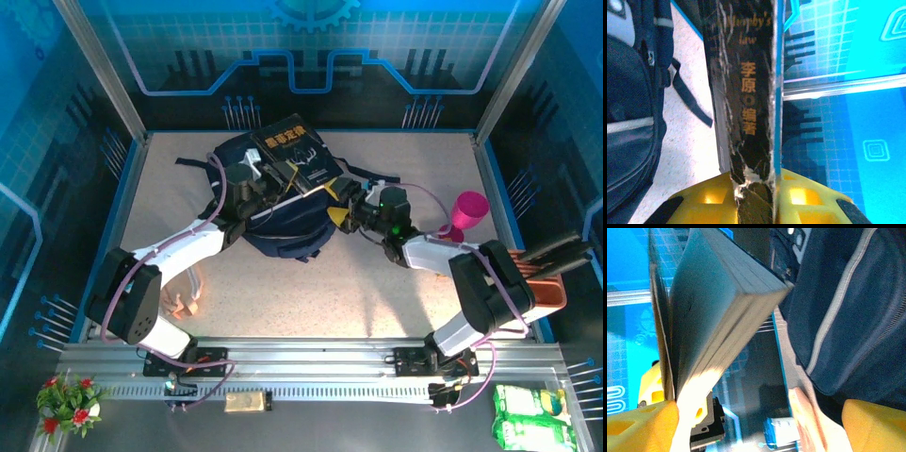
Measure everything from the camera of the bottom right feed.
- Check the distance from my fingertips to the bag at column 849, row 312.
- ~13.5 centimeters
